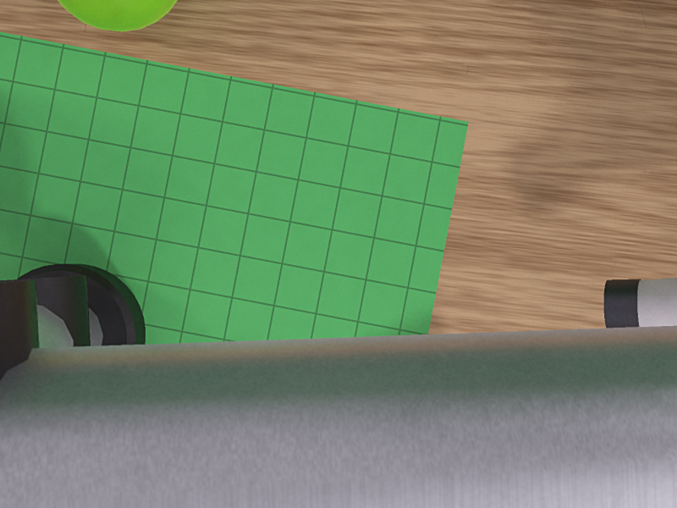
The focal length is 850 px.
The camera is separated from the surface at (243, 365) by 5.5 inches.
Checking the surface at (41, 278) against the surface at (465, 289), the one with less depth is the surface at (41, 278).
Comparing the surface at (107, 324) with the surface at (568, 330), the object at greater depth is the surface at (107, 324).
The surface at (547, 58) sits 21.1 inches from the camera.
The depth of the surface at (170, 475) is 4.9 inches.
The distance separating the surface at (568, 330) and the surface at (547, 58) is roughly 16.1 inches.
